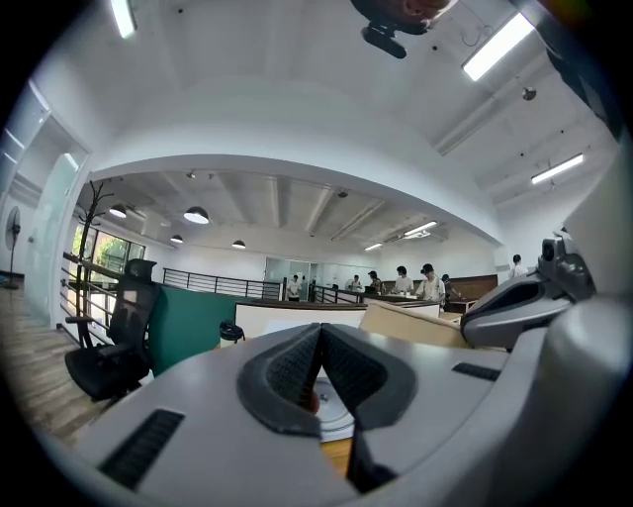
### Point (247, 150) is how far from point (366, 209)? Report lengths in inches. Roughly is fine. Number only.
137

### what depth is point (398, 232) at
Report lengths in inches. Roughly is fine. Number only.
177

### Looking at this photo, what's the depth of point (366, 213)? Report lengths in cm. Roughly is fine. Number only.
401

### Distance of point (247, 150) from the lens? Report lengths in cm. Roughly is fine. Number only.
108

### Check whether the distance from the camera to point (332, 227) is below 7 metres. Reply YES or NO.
YES

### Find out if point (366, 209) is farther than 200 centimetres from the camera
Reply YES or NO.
YES

